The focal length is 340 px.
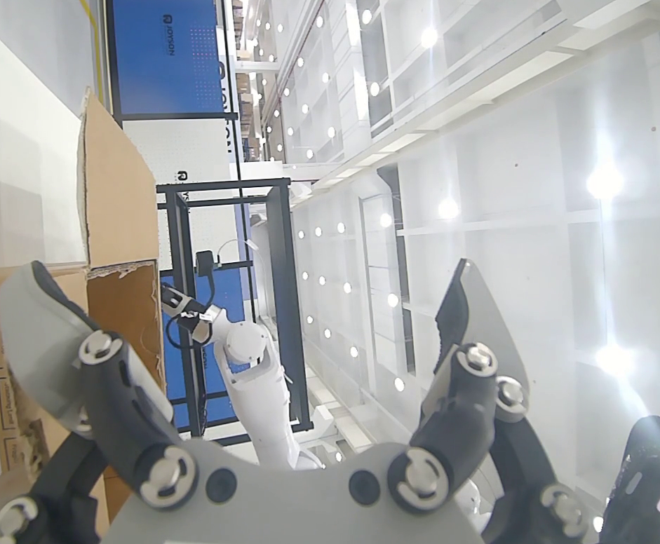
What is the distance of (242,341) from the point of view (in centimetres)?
60.0

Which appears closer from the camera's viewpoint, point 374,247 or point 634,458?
point 634,458

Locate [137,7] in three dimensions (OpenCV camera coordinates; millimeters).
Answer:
(-1745, -2427, 2660)

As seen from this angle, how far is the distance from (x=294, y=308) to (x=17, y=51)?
6.036 ft

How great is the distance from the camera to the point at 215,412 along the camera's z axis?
3151 mm

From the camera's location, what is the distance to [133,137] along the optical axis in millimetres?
2771

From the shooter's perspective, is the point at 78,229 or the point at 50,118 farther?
the point at 78,229

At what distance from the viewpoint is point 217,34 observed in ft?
9.601

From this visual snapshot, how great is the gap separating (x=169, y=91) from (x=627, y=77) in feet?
11.488

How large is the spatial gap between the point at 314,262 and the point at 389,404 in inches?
114.03

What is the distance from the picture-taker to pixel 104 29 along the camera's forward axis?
2.610 meters

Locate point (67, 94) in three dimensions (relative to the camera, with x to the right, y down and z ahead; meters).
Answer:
(-1.707, -1.154, 1.897)

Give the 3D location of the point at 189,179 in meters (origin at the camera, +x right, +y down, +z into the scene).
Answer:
(-1.308, -0.862, 2.957)

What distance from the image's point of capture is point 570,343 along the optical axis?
8.820ft

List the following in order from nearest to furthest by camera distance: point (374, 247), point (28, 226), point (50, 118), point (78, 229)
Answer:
point (28, 226), point (50, 118), point (78, 229), point (374, 247)

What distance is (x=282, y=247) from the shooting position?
3.570 feet

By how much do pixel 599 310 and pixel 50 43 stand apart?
395.7cm

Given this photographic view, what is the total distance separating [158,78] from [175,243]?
274.2 centimetres

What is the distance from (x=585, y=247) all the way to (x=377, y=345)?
336.2cm

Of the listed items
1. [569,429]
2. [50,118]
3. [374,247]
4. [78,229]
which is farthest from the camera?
[374,247]

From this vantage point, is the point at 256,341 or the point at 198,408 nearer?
the point at 256,341

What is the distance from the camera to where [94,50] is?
2417mm

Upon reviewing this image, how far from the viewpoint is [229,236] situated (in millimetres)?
3141
